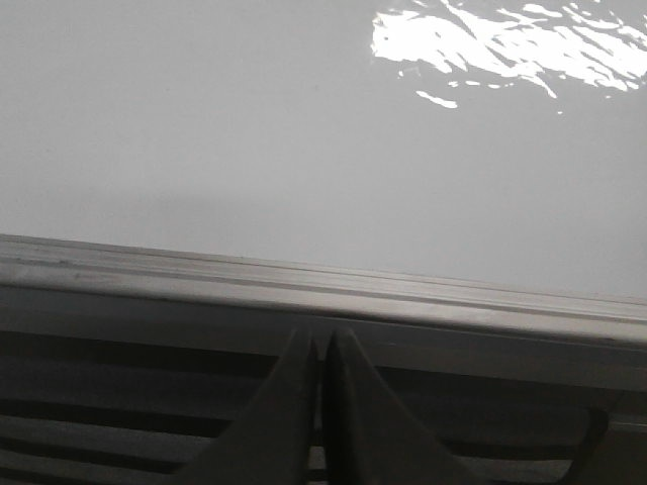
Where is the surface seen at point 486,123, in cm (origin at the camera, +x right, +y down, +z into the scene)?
(7.1, -4.3, 21.9)

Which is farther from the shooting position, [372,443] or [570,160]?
[570,160]

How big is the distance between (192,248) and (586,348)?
172mm

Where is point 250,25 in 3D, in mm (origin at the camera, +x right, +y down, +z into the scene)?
(-32, -86, 219)

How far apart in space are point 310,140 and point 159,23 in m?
0.083

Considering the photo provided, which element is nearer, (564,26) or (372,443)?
(372,443)

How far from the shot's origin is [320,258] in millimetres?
213

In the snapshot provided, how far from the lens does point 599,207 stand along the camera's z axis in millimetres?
218

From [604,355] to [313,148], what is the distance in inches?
5.99

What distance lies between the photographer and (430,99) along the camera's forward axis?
220 millimetres

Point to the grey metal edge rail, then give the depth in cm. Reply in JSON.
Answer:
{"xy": [324, 293], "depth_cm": 20.8}

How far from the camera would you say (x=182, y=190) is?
0.213m

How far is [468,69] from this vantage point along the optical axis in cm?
22.1

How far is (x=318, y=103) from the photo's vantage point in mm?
218

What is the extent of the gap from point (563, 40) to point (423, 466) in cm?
21.6

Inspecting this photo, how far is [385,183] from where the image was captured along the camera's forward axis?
216 mm

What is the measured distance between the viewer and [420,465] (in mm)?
65
